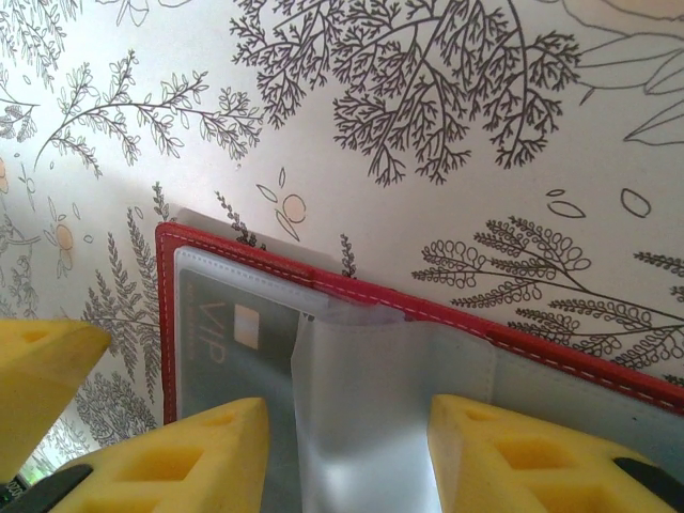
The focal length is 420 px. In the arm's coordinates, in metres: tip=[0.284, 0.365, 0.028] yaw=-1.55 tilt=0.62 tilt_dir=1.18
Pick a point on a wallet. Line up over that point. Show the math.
Wallet: pixel (350, 378)
Where the gripper would land: (361, 404)
Gap right in the image ≈ -0.003 m
Gap up in the image ≈ 0.006 m
Image right, in the arm's axes = (cos(yaw), sin(yaw)) = (cos(-1.55), sin(-1.55)) = (0.021, -1.000)
Image up, in the arm's axes = (-sin(yaw), cos(yaw)) = (1.000, 0.021)
Move = gap right * image right + gap up * image up = -0.003 * (0.021, -1.000) + 0.006 * (1.000, 0.021) = (0.006, 0.003) m
New position = tip + move = (0.284, 0.365) + (0.006, 0.003) = (0.290, 0.368) m
Length of the move = sqrt(0.006^2 + 0.003^2) = 0.007 m
Lined up already (within 0.02 m)? 0.007 < 0.02, so yes
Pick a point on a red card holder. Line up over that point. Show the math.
Red card holder: pixel (627, 382)
Where the gripper would land: (361, 404)
Gap right in the image ≈ 0.050 m
Gap up in the image ≈ 0.016 m
Image right, in the arm's axes = (cos(yaw), sin(yaw)) = (cos(-1.55), sin(-1.55)) = (0.021, -1.000)
Image up, in the arm's axes = (-sin(yaw), cos(yaw)) = (1.000, 0.021)
Move = gap right * image right + gap up * image up = 0.050 * (0.021, -1.000) + 0.016 * (1.000, 0.021) = (0.017, -0.050) m
New position = tip + move = (0.284, 0.365) + (0.017, -0.050) = (0.301, 0.315) m
Length of the move = sqrt(0.017^2 + (-0.050)^2) = 0.053 m
Lined up already (within 0.02 m)? 0.053 >= 0.02, so no
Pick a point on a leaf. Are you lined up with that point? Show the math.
Leaf: pixel (563, 208)
Where the gripper would land: (361, 404)
Gap right in the image ≈ 0.038 m
Gap up in the image ≈ 0.046 m
Image right, in the arm's axes = (cos(yaw), sin(yaw)) = (cos(-1.55), sin(-1.55)) = (0.021, -1.000)
Image up, in the arm's axes = (-sin(yaw), cos(yaw)) = (1.000, 0.021)
Move = gap right * image right + gap up * image up = 0.038 * (0.021, -1.000) + 0.046 * (1.000, 0.021) = (0.047, -0.037) m
New position = tip + move = (0.284, 0.365) + (0.047, -0.037) = (0.331, 0.328) m
Length of the move = sqrt(0.047^2 + (-0.037)^2) = 0.060 m
Lined up (within 0.02 m)? 0.060 >= 0.02, so no
